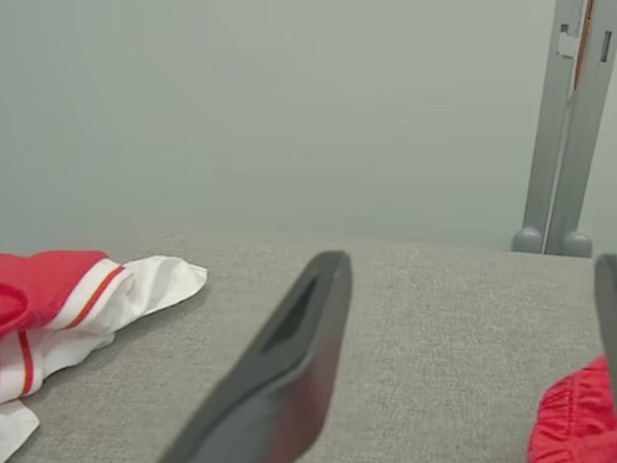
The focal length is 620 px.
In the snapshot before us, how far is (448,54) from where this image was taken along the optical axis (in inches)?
27.83

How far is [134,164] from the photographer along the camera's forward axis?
845mm

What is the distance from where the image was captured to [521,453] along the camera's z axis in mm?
272

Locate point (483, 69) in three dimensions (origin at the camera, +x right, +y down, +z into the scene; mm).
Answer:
(207, -195, 706)

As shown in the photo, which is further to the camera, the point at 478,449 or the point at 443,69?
the point at 443,69

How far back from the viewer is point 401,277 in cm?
42.6

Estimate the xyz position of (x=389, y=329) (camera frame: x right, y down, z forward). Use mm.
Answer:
(49, 59, 365)

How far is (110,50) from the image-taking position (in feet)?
2.574

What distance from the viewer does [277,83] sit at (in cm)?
76.3

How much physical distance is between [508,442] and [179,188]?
646mm

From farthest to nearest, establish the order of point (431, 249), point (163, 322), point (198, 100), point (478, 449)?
point (198, 100)
point (431, 249)
point (163, 322)
point (478, 449)

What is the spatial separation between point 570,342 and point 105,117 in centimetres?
65.7

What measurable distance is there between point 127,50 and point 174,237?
362mm

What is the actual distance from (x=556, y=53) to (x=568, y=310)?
0.421 meters

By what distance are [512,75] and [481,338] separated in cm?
45.2

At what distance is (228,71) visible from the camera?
2.524ft

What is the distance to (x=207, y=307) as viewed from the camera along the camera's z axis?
40.1 cm

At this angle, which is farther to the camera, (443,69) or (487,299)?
(443,69)

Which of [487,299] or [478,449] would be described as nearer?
[478,449]

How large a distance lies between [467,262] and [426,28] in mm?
358

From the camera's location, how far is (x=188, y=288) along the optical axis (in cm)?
40.0

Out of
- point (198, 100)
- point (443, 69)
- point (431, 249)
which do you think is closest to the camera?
point (431, 249)

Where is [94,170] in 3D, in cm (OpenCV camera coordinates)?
(-26.5, -7.8, 86.0)
